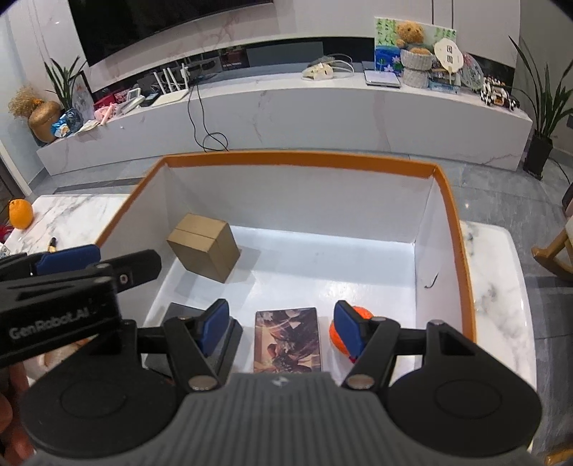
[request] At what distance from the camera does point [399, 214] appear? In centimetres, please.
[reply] 26.6 centimetres.
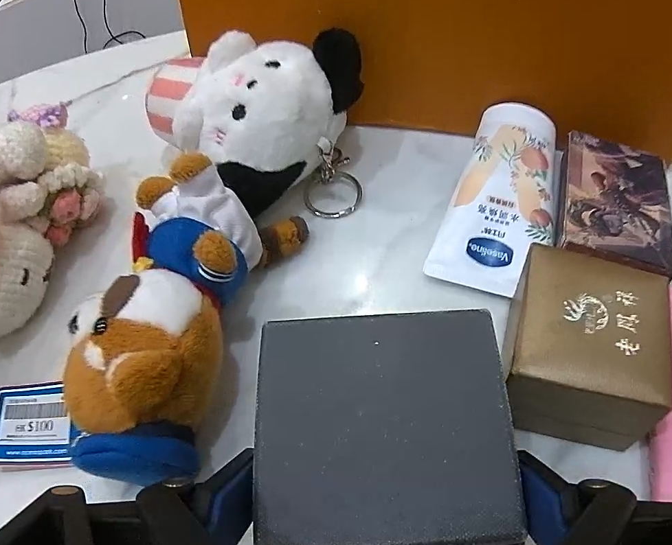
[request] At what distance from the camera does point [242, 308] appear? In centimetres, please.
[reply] 21.8 centimetres.
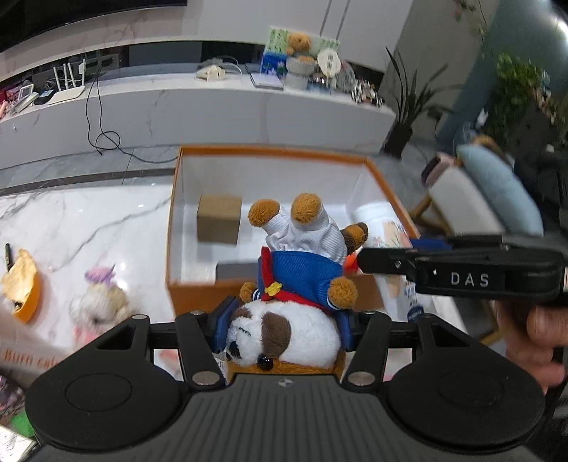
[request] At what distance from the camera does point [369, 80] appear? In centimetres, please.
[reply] 129.3 centimetres.
